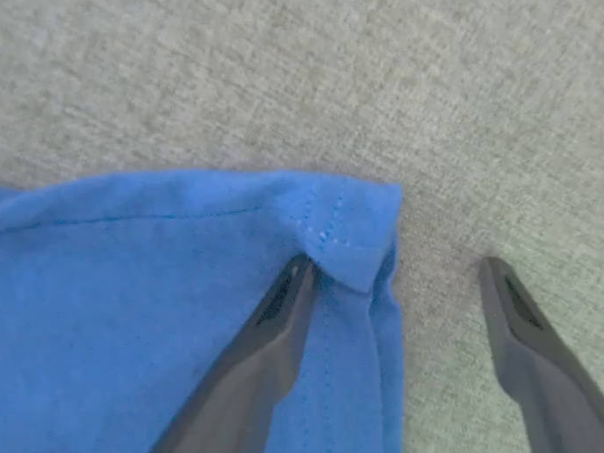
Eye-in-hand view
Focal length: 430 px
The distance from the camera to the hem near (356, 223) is 8.7 cm.
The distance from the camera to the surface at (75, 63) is 8.3 cm.
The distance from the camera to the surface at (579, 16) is 7.9 cm.
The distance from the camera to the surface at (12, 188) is 8.8 cm.
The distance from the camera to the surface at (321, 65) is 8.2 cm.
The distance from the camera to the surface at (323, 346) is 9.5 cm.
